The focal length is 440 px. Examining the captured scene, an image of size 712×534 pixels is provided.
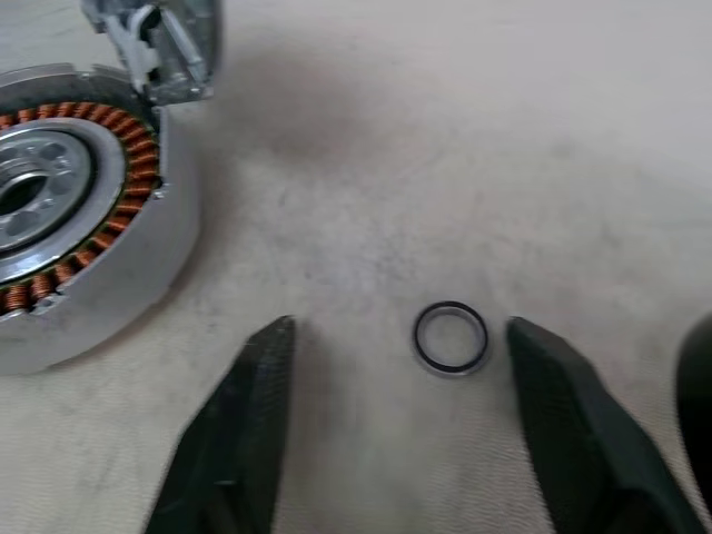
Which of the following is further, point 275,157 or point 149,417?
point 275,157

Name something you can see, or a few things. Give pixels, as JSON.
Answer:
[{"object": "tiny metal ring", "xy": [451, 337]}]

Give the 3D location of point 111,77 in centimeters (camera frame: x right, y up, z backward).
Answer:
(-7.4, 5.8, -13.4)

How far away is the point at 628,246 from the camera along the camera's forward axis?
4.64 inches

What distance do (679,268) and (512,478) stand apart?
0.233 feet

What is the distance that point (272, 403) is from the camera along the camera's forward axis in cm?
8.1

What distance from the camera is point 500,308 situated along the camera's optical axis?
0.111 meters

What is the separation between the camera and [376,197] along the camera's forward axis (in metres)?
0.134

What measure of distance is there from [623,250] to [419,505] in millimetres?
84

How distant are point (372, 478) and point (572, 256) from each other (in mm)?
77

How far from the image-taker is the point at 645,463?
0.208 feet

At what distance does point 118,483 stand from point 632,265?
0.135 metres

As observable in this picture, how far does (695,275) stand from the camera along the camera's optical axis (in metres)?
0.111

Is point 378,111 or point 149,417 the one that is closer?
point 149,417

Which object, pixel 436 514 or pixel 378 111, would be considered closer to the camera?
pixel 436 514

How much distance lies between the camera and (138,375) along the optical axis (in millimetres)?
109

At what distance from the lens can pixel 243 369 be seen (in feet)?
0.267

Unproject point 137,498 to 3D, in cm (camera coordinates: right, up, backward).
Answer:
(-4.6, -5.0, -9.4)
